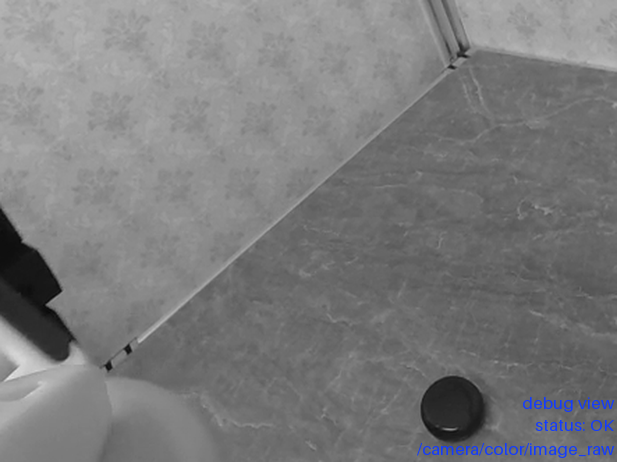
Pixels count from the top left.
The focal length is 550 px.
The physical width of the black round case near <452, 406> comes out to 5 cm.
